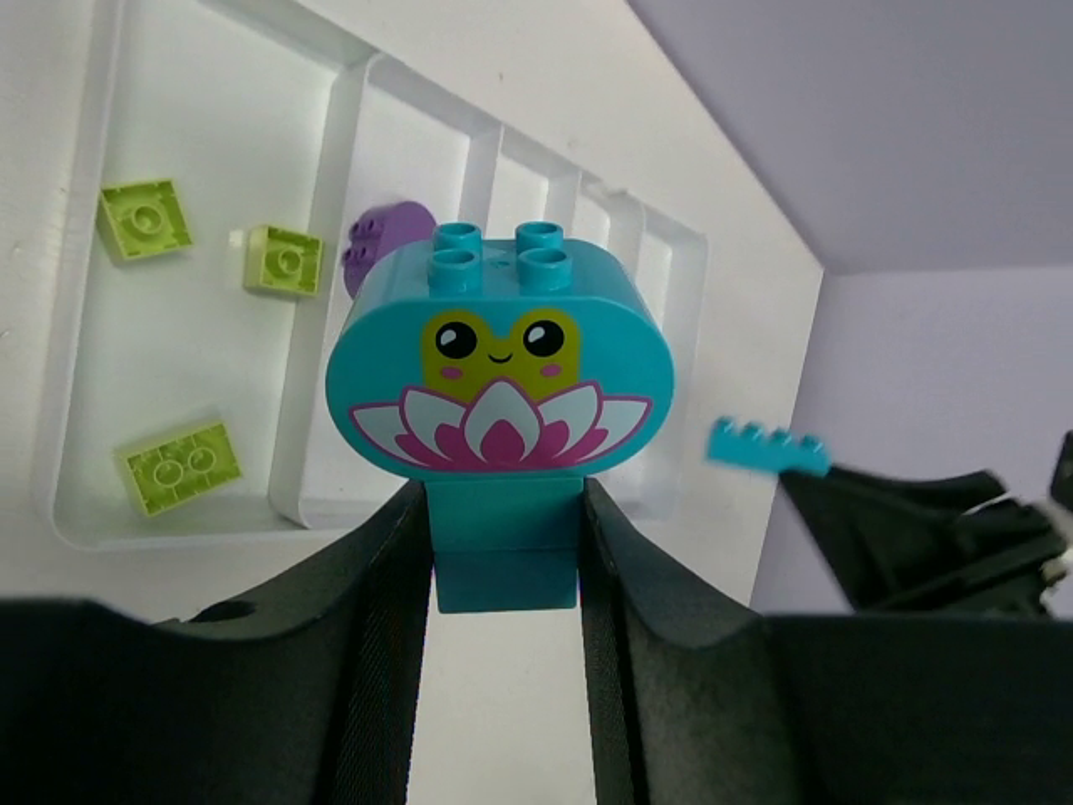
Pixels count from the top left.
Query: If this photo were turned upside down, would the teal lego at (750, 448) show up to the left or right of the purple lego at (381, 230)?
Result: left
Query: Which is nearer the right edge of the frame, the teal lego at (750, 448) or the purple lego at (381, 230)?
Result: the teal lego
